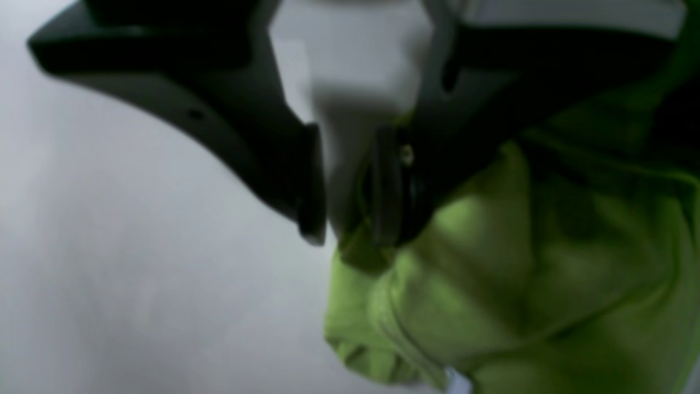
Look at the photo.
Q1. Compute the depth of point 248,273 in camera coordinates.
A1. 5.5 inches.

